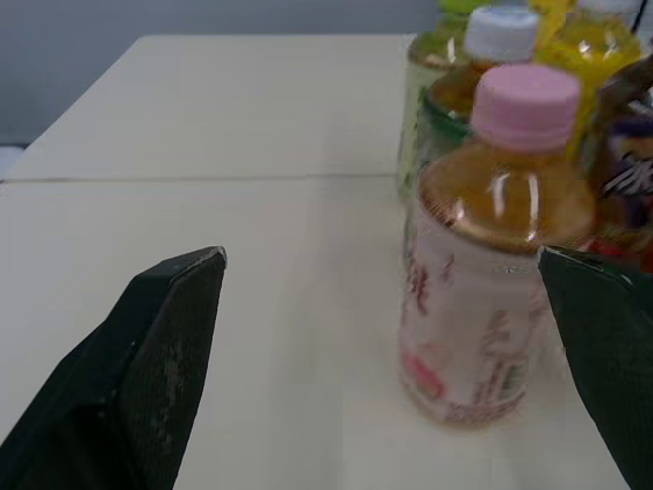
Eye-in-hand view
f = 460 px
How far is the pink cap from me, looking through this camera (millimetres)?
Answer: Roughly 135 mm from the viewpoint.
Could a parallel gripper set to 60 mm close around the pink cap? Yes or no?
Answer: Yes.
